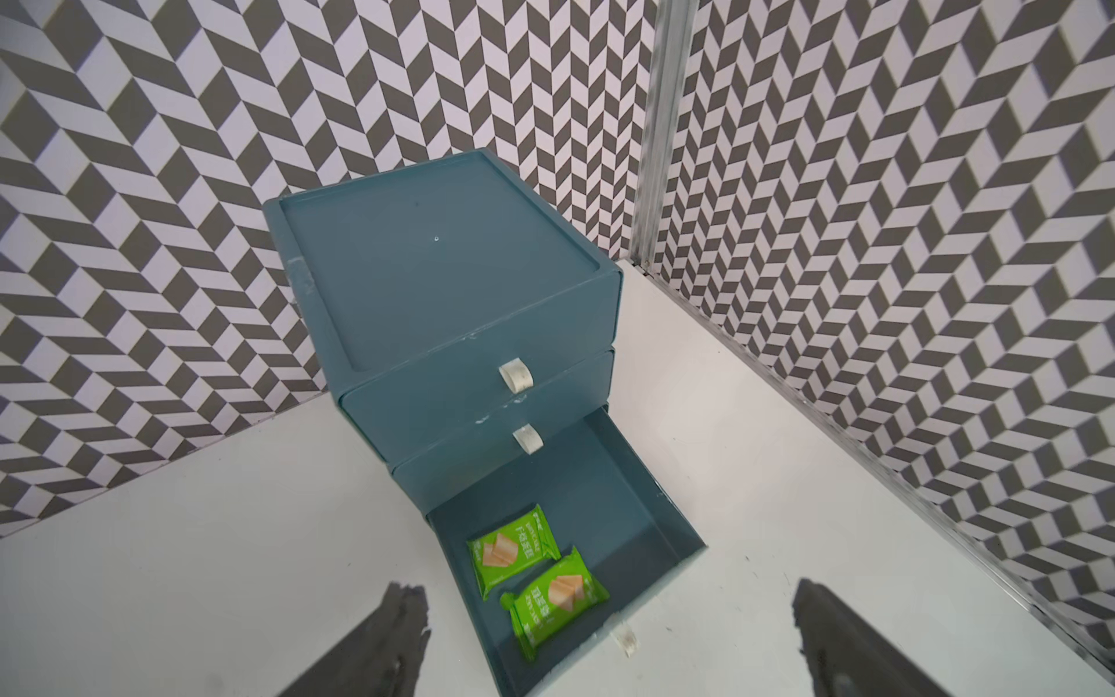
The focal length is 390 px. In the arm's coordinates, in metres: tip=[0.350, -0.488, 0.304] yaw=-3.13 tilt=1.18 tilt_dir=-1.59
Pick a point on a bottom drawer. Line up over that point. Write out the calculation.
Bottom drawer: at (627, 483)
Going straight down, the gripper lands at: (563, 688)
Error right in the picture: about 0.062 m
Error up in the picture: about 0.165 m
Picture right, in the arm's axes = (cos(yaw), sin(yaw)) = (cos(-3.13), sin(-3.13)) = (-1.000, -0.012)
Picture up, in the arm's axes = (-sin(yaw), cos(yaw)) = (0.012, -1.000)
Move = error right * picture right + error up * picture up = 0.062 * (-1.000, -0.012) + 0.165 * (0.012, -1.000) = (-0.060, -0.166) m
Target = tip + move = (0.350, -0.488) + (-0.060, -0.166) = (0.290, -0.654) m
Distance to move = sqrt((-0.060)^2 + (-0.166)^2) = 0.177 m
Lined up to begin with (within 0.02 m)? 0.177 >= 0.02, so no
